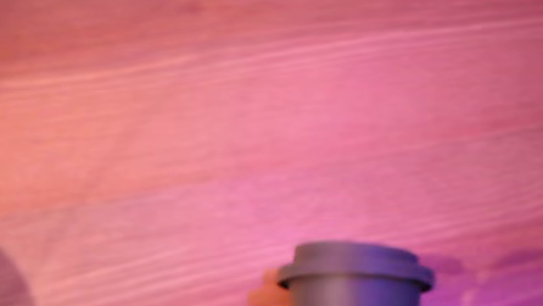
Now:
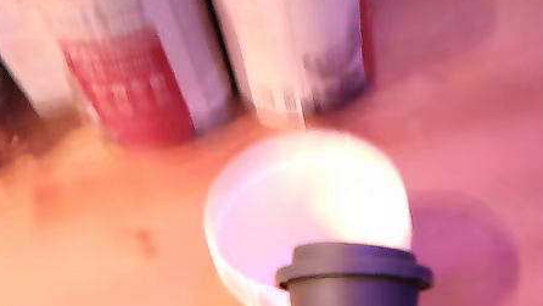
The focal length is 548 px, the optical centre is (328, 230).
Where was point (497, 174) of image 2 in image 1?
[38, 162]
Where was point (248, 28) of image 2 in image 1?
out of view
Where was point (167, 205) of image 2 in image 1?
out of view
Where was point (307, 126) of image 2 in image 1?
out of view
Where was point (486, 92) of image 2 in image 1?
out of view
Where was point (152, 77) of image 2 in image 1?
out of view
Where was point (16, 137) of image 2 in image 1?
out of view
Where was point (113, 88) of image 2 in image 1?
out of view
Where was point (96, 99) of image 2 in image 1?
out of view
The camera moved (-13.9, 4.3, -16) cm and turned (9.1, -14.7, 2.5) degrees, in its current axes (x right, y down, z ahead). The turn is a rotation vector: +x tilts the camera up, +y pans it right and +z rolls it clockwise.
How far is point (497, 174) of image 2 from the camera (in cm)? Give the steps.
Same point in image 1: (38, 162)
Lens distortion: small
Corrected for the turn = (38, 162) rotated by (-9.1, 14.7, -2.5) degrees = (200, 261)
Parallax in x = 200 − 497 = -297 px
Pixels from centre = 200 − 328 = -128 px
Depth = (focal length × move right − pixels from centre × move ahead) ÷ parallax = (548 × (-13.9) − (-128) × (-16)) ÷ (-297) = (-7617.2 − 2048) ÷ (-297) = -9665.2 ÷ (-297) = 32.5 cm
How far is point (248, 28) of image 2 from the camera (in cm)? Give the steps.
Same point in image 1: out of view, so can't triangulate
Depth ≈ 31.9 cm
